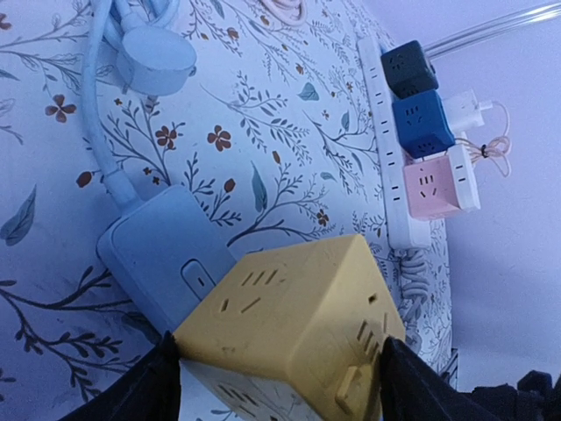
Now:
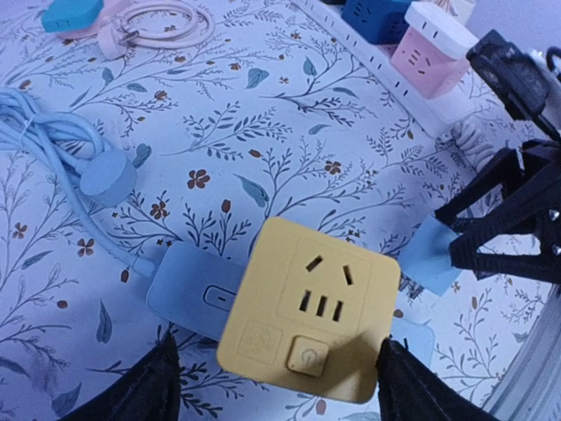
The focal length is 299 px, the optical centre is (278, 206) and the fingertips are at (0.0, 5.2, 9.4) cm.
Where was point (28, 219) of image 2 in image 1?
[18, 21]
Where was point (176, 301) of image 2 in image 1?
[150, 254]
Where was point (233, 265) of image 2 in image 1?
[226, 251]
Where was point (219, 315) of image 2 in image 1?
[189, 299]
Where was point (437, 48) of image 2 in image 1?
[454, 189]
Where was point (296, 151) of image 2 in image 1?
[305, 182]
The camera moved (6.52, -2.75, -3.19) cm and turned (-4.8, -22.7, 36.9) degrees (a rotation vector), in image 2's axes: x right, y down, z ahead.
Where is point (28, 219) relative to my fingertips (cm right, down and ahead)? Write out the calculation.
Match in image 1: (18, 21)
Lens distortion: too large to triangulate
Estimated depth ~ 16.8 cm
Right of the camera ~ -18.5 cm
Down from the camera ~ 1.0 cm
Offset = (right, down, depth) - fingertips = (-18.5, 1.0, 16.8) - (0.0, 5.2, 9.4) = (-18.5, -4.2, 7.4) cm
Between the fingers? no
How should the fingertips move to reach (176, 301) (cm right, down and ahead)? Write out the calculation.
Match in image 1: (150, 254)
Lens distortion: small
With the camera's turn undone = (150, 254) rotated by (4.8, 22.7, -36.9) degrees = (311, 254)
Parallax in x = 311 - 176 = 135 px
Pixels from centre = 311 - 278 = 33 px
Depth = (focal length * move right - pixels from centre * move ahead) / parallax = (299 * 6.52 - 33 * (-3.19)) / 135 = (1949.48 - (-105.27)) / 135 = 2054.75 / 135 = 15.2 cm
Right of the camera ~ -5.6 cm
Down from the camera ~ 5.2 cm
Offset = (right, down, depth) - fingertips = (-5.6, 5.2, 15.2) - (0.0, 5.2, 9.4) = (-5.6, 0.0, 5.8) cm
Between the fingers? no
